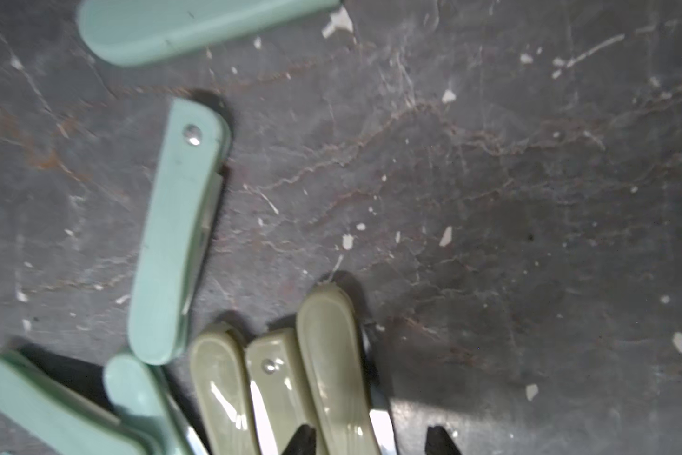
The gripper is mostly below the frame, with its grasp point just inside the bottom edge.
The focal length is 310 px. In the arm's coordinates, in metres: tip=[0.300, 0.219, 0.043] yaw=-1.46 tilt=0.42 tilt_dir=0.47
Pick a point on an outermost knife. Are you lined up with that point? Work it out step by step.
Outermost knife: pixel (336, 367)
Spot straight below the gripper: (387, 394)
Gap right in the picture ≈ -0.018 m
Gap up in the picture ≈ 0.013 m
Picture right, in the arm's axes = (cos(yaw), sin(yaw)) = (cos(-1.46), sin(-1.46)) = (0.111, -0.994)
Picture up, in the arm's axes = (-sin(yaw), cos(yaw)) = (0.994, 0.111)
Move = gap right · picture right + gap up · picture up = -0.018 · (0.111, -0.994) + 0.013 · (0.994, 0.111) = (0.011, 0.019) m
New position = tip + move = (0.300, 0.219) + (0.011, 0.019) = (0.311, 0.238) m
Length of the move = √(0.011² + 0.019²) = 0.022 m
Lined up (within 0.02 m)? 0.022 ≥ 0.02, so no
